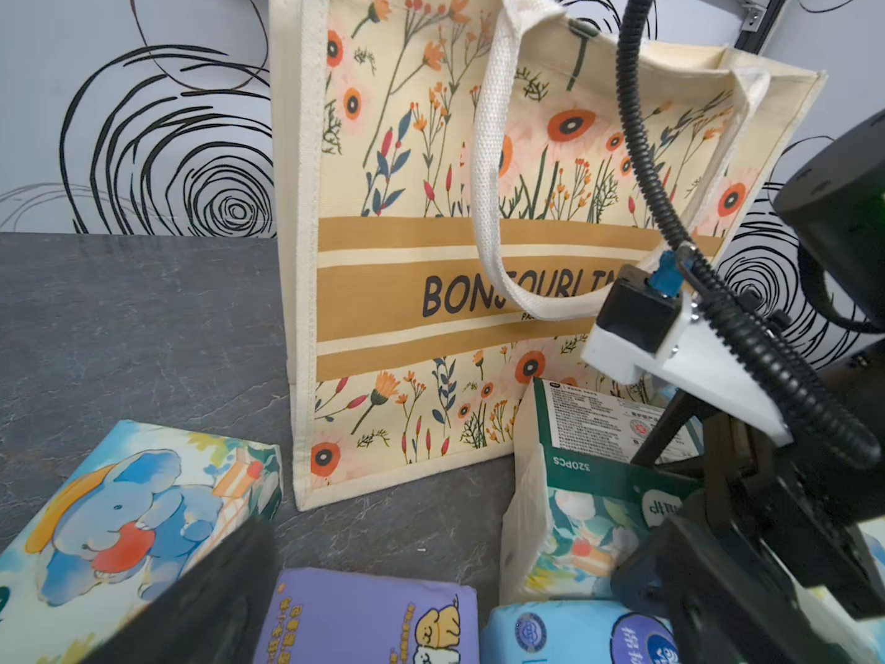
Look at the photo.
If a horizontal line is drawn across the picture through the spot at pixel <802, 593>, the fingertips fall above it.
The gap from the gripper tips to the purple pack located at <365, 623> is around 13 centimetres.
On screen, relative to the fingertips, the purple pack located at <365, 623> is lower.
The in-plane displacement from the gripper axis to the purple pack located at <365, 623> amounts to 5 centimetres to the left and 12 centimetres down.
